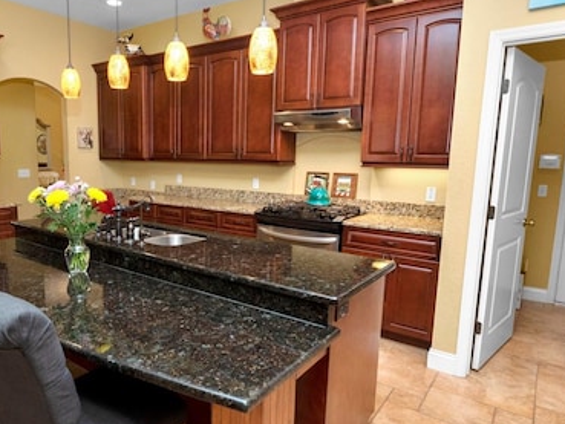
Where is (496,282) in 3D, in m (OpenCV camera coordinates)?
(1.44, 0.49, 3.17)

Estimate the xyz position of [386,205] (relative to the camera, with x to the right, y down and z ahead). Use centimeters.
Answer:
(88, -5, 395)

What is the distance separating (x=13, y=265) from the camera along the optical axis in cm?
211

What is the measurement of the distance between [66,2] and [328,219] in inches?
147

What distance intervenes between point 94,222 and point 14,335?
107 centimetres

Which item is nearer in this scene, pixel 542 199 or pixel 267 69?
pixel 267 69

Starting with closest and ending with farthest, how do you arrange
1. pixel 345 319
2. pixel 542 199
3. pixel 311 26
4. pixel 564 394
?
pixel 345 319 → pixel 564 394 → pixel 311 26 → pixel 542 199

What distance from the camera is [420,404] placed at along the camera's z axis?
2.62m

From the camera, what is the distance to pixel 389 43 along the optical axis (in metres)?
3.43

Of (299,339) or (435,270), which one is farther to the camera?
(435,270)

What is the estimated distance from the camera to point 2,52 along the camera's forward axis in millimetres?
4191

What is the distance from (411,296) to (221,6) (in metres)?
3.61

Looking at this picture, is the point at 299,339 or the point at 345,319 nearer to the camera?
the point at 299,339

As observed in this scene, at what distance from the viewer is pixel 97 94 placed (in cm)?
528

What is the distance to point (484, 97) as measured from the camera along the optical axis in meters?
2.83

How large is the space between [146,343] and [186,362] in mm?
184

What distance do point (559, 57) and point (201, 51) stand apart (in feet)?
11.3

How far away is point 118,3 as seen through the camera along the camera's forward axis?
14.9 ft

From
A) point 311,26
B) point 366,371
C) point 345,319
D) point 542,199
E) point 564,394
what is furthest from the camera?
point 542,199

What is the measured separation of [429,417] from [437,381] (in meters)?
0.44

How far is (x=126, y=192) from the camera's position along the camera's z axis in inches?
222

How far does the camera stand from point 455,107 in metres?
2.93

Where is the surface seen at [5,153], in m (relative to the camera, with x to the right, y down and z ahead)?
(-3.77, -0.79, 5.24)
